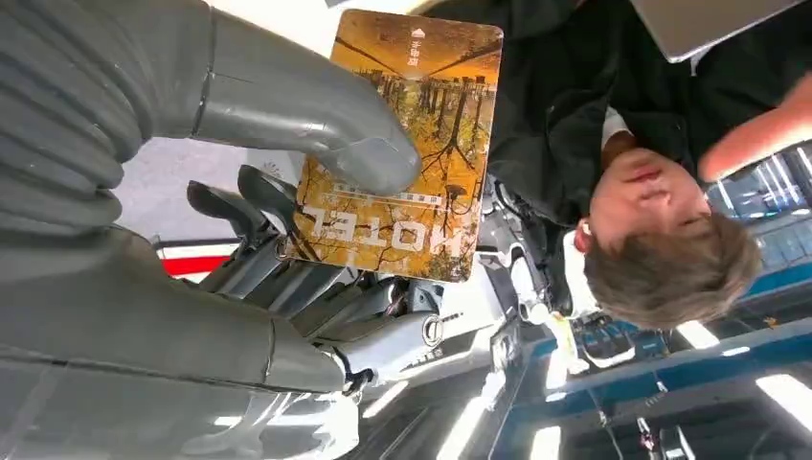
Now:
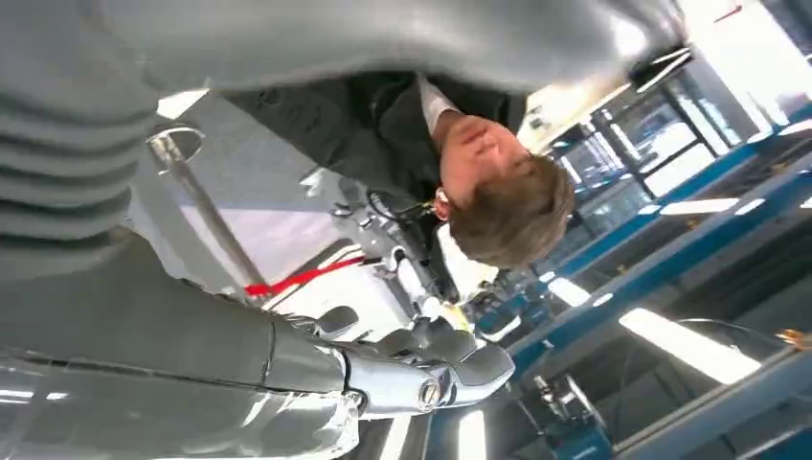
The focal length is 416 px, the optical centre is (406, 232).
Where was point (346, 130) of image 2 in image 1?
[513, 130]
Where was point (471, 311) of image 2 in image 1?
[580, 329]
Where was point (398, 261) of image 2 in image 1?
[514, 258]
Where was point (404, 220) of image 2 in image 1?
[528, 217]
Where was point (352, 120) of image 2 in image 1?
[523, 121]
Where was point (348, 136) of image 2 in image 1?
[513, 137]
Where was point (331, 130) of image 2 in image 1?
[499, 128]
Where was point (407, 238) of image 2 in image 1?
[527, 236]
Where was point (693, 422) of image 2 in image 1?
out of view
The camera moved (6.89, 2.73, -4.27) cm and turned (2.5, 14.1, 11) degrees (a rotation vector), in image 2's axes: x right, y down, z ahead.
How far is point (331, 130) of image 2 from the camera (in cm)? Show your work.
In image 1: (499, 128)
Lens distortion: small
Without the rotation = (499, 128) rotated by (-2.5, -14.1, -11) degrees = (376, 143)
Parallax in x = 376 − 331 = 45 px
Pixels from centre = 376 − 406 = -30 px
Depth = (focal length × move right − pixels from centre × move ahead) / parallax = (416 × 6.89 − (-30) × (-4.27)) / 45 = (2866.24 − 128.1) / 45 = 2738.14 / 45 = 60.8 cm
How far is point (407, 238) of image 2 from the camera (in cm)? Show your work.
In image 1: (527, 236)
Lens distortion: small
Without the rotation = (527, 236) rotated by (-2.5, -14.1, -11) degrees = (422, 241)
Parallax in x = 422 − 407 = 15 px
Pixels from centre = 422 − 406 = 16 px
Depth = (focal length × move right − pixels from centre × move ahead) / parallax = (416 × 6.89 − 16 × (-4.27)) / 15 = (2866.24 − (-68.32)) / 15 = 2934.56 / 15 = 195.6 cm
